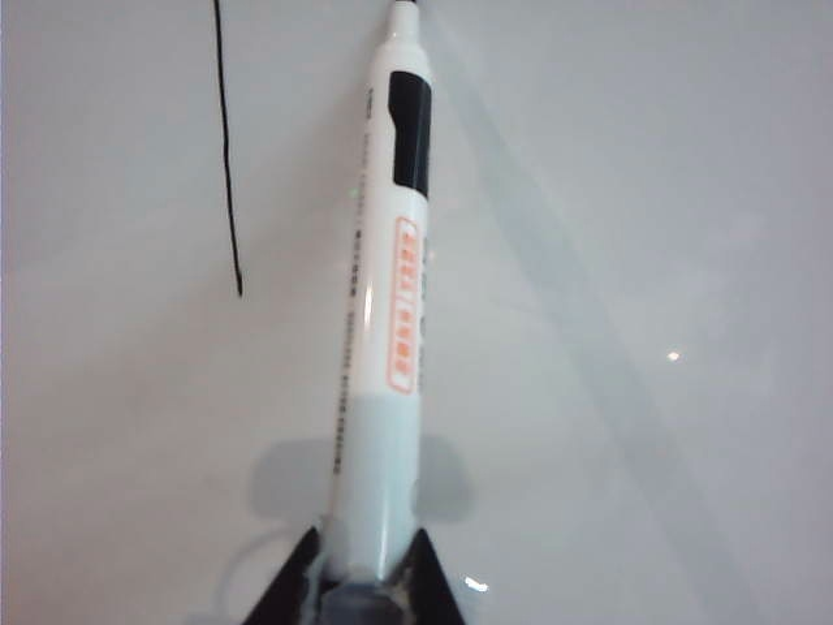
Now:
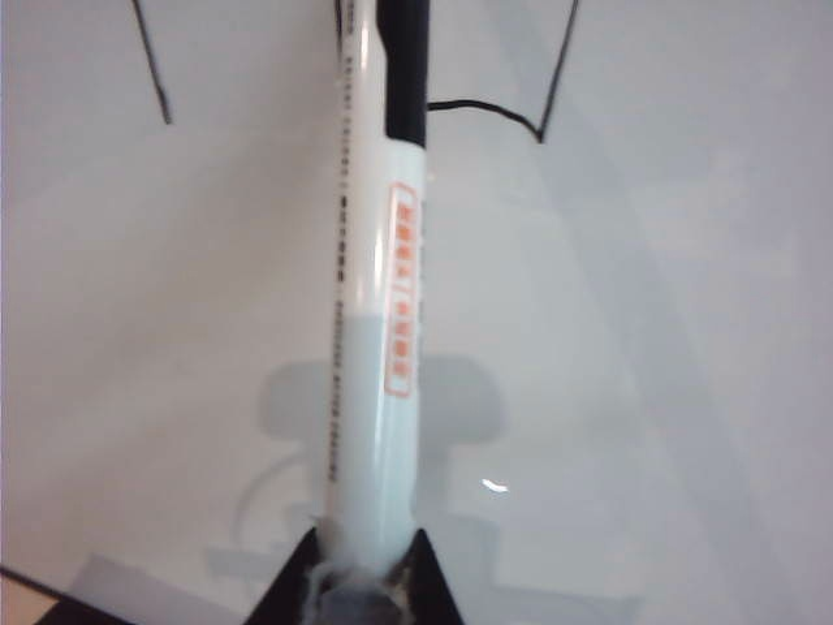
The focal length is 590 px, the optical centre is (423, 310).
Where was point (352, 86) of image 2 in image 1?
moved
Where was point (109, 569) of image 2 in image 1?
out of view
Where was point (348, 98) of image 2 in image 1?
moved
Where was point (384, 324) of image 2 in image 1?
moved
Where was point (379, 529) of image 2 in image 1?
moved
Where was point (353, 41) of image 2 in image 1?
moved
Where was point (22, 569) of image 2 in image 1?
out of view
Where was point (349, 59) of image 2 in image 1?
moved
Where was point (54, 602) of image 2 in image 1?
out of view
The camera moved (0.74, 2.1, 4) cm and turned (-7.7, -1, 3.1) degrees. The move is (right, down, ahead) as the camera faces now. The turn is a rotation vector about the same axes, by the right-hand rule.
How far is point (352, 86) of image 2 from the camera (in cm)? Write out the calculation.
Match in image 1: it moved, so can't triangulate
Estimated depth ≈ 9.2 cm
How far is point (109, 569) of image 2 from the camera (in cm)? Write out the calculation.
Match in image 1: out of view, so can't triangulate
Estimated depth ≈ 39.0 cm
